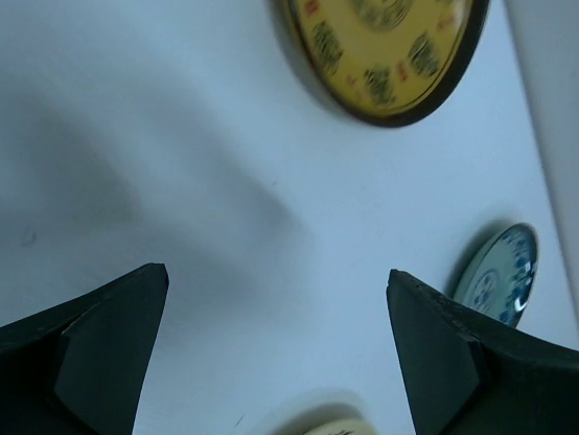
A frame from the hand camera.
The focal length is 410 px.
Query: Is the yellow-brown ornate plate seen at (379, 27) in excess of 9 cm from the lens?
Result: Yes.
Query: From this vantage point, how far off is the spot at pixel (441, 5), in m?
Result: 0.227 m.
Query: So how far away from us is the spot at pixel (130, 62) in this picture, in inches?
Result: 5.7 in.
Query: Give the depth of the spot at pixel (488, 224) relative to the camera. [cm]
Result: 35.0 cm.
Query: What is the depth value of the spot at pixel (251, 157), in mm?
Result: 185 mm.
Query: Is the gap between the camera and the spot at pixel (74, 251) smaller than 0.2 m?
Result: Yes.
